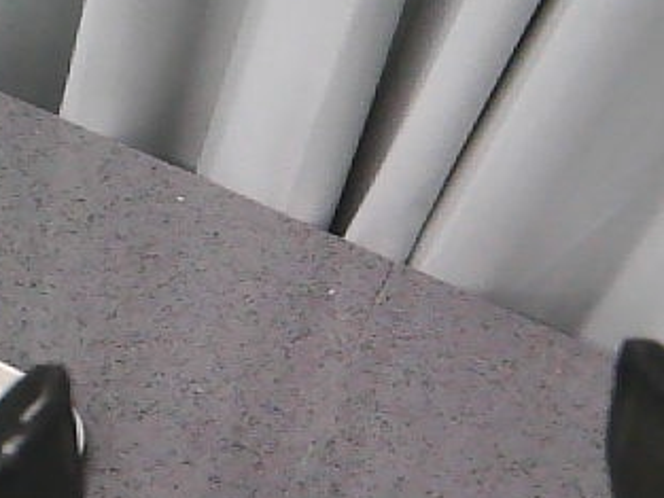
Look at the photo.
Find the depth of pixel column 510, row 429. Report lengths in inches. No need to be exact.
Around 22 inches
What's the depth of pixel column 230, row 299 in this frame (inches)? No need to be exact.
Around 22 inches
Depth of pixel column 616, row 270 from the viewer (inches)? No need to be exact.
Around 26 inches
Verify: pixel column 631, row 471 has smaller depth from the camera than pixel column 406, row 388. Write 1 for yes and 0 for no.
1
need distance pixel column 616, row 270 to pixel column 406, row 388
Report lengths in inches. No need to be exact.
Around 7 inches
